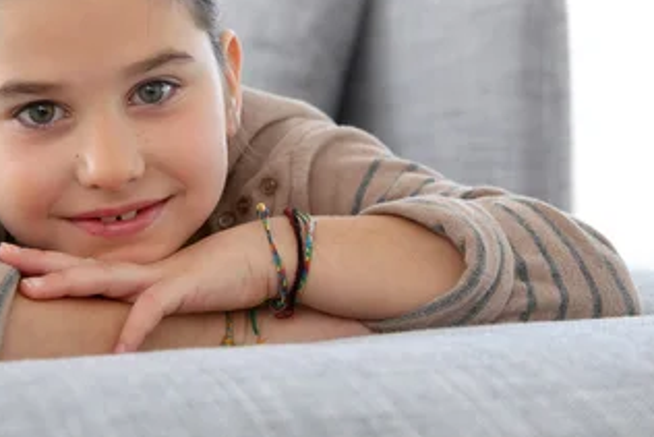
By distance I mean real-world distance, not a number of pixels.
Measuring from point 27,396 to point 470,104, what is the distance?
1.08m

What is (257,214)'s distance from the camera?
3.57ft

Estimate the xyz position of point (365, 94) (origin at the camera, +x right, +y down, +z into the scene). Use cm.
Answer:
(5, -17, 184)

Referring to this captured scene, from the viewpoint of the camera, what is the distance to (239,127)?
118 centimetres

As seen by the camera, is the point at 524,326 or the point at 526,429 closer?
the point at 526,429

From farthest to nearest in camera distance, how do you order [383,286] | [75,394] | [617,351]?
[383,286], [617,351], [75,394]

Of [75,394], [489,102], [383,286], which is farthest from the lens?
[489,102]

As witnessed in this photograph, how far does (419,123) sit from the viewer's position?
1691mm

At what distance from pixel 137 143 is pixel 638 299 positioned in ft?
1.20

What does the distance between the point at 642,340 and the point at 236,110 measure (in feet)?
1.70

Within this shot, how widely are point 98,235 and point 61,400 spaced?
0.43 metres

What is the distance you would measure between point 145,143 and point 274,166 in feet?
0.64

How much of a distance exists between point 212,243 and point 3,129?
0.19m

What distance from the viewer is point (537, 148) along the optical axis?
1.52 m

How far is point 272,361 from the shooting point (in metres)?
0.64

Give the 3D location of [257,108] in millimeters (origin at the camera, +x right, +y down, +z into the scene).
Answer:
(-63, -100, 1250)

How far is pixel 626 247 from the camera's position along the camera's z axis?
9.57 feet

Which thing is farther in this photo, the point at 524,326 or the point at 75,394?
the point at 524,326

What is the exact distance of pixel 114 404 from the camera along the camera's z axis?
56 cm

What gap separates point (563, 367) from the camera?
2.13ft

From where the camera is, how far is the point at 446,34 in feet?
5.39

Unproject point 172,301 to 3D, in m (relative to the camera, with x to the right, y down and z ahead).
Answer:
(-0.10, 0.05, 0.86)

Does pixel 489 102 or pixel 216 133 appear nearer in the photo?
pixel 216 133
